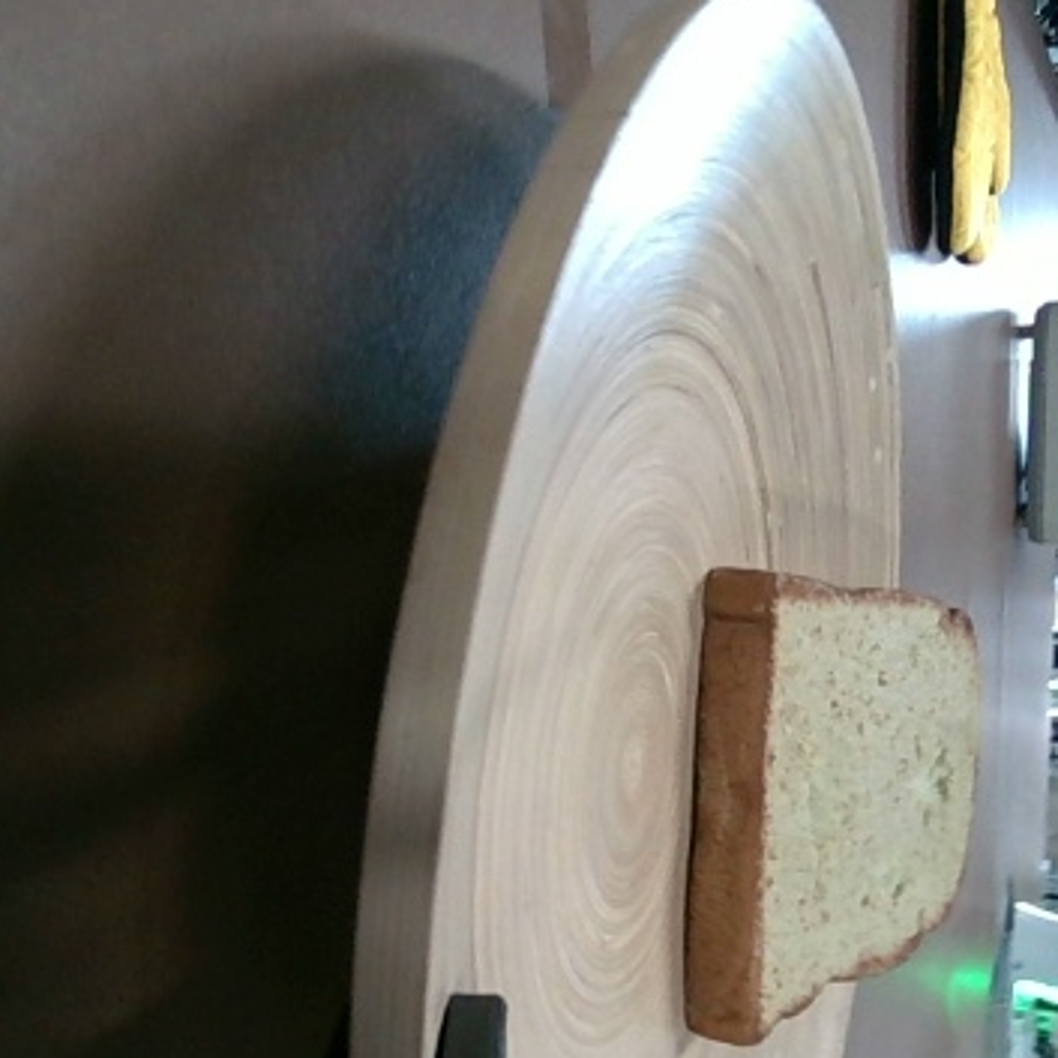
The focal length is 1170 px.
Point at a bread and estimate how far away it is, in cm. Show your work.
Position in the image: (834, 759)
Endpoints: (821, 986), (846, 591)
Span in pixels = √((846 − 821)² + (986 − 591)²) = 396 px
True span ≈ 10.6 cm
Depth = focal length × true span / span in pixels = 1170 × 10.6 / 396 = 31.3 cm
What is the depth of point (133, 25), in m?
0.142
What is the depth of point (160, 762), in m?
0.152
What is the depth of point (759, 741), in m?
0.281
